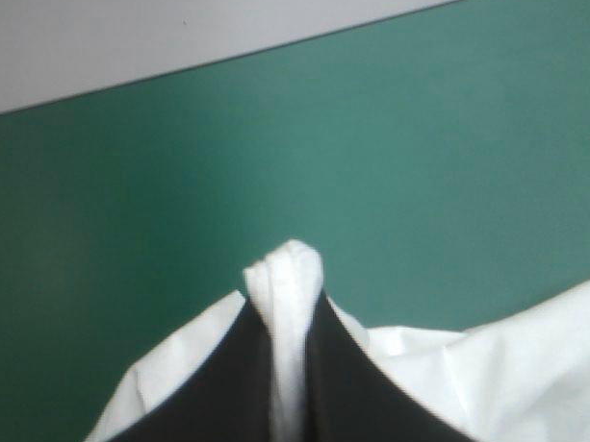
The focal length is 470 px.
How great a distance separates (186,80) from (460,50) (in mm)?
175

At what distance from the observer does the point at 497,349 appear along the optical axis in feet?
0.744

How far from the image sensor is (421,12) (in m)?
0.312

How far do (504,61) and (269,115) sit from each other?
150 millimetres

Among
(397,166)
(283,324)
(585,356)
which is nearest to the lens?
(283,324)

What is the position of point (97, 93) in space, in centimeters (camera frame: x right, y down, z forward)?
(-12.5, -8.1, 29.7)

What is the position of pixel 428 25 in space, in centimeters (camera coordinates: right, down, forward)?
(8.7, -12.8, 30.7)

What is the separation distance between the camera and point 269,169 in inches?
10.75

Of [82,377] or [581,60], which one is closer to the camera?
[82,377]

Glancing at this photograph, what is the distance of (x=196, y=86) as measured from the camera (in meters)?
0.297

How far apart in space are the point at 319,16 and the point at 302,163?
0.359ft

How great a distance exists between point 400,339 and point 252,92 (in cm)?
16.9

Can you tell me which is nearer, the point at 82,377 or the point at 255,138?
the point at 82,377

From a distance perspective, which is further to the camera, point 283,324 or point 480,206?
point 480,206

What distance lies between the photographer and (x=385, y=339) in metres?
0.233

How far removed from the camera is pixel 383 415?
67mm

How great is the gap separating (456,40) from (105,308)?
26.2 cm

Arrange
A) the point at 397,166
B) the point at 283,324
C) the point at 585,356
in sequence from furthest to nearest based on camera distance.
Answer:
1. the point at 397,166
2. the point at 585,356
3. the point at 283,324

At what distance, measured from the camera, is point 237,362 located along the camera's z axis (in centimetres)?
8.2

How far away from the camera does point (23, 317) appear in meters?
0.244

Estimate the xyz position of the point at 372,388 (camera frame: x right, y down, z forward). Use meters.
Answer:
(0.012, 0.026, 0.075)

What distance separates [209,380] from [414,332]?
0.175m

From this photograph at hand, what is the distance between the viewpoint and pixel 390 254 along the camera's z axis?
251 millimetres
